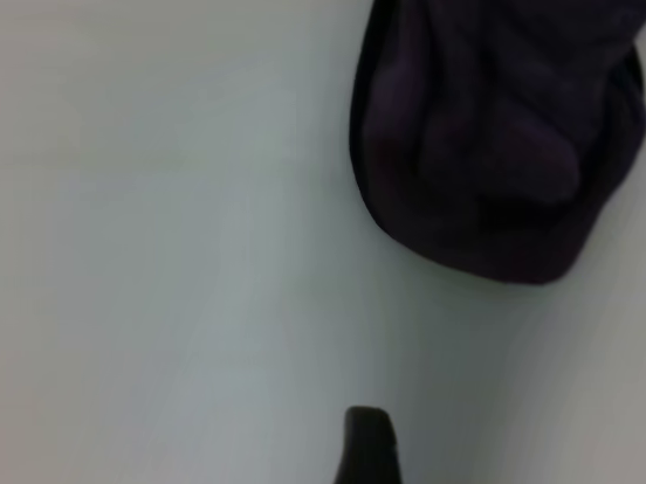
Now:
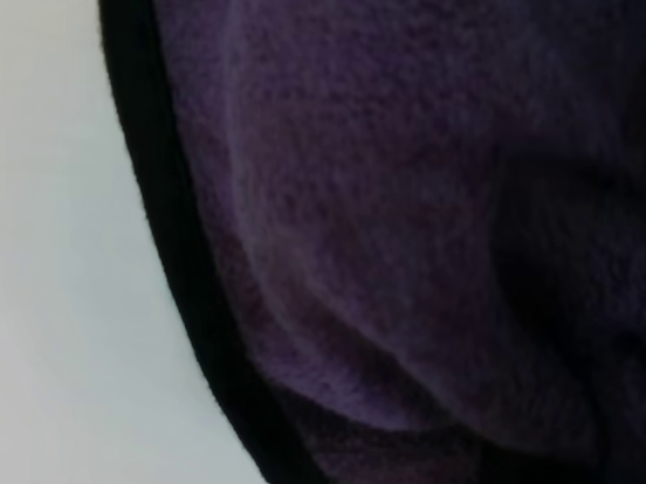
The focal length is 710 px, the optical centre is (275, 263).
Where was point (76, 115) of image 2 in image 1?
out of view
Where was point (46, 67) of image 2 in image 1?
out of view
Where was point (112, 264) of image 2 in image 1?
out of view
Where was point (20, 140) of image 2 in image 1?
out of view
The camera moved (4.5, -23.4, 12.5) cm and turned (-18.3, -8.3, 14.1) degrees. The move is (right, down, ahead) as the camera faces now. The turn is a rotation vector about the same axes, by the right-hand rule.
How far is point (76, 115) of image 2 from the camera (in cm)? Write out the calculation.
In image 1: out of view, so can't triangulate
Depth by eye: about 10.7 cm
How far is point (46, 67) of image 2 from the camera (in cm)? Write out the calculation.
In image 1: out of view, so can't triangulate
Depth by eye: about 10.4 cm
